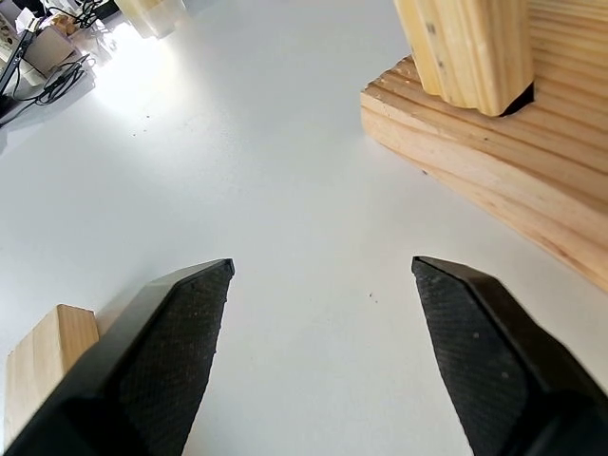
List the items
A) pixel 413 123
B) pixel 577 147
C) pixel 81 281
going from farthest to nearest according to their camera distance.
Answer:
pixel 81 281
pixel 413 123
pixel 577 147

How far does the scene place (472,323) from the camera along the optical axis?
0.064 meters

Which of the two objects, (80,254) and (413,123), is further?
(80,254)

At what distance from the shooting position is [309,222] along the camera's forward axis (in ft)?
0.467

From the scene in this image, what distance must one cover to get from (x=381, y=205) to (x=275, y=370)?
8.3 centimetres

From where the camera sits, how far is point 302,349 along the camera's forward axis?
110 millimetres

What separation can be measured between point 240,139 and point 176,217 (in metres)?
0.072

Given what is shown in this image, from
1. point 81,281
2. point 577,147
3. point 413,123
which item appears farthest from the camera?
point 81,281

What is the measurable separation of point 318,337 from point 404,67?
13.3cm

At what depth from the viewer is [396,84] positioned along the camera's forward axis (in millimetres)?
135

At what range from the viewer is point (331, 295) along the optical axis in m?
0.118

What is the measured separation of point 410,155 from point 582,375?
0.356ft

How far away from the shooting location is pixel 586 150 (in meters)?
0.087

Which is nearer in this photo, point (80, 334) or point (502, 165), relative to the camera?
point (502, 165)

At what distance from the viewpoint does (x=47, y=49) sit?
578mm

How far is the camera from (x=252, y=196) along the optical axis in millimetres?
168

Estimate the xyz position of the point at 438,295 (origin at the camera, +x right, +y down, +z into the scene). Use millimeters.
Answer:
(35, 14, 80)

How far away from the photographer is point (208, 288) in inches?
3.29

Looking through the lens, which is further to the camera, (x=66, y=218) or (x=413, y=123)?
(x=66, y=218)

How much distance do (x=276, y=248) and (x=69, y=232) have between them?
0.180 metres

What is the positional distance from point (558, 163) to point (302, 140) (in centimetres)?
12.9

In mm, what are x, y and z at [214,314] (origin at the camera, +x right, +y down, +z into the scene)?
(-30, 21, 87)

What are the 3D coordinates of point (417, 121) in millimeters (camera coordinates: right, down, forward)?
(43, -52, 119)
